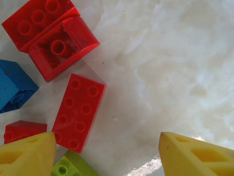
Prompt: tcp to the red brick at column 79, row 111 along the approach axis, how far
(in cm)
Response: 4.4 centimeters

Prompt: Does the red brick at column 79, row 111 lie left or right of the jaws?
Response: left

